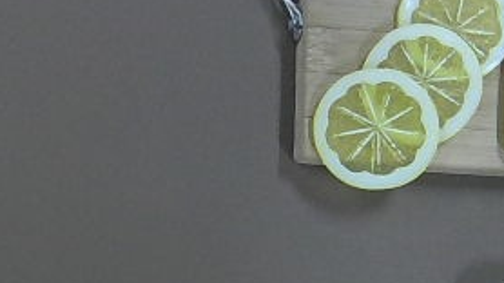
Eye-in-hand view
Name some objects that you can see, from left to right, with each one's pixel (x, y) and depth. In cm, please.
lemon slice: [374, 129]; 39.5 cm
lemon slice: [436, 57]; 39.9 cm

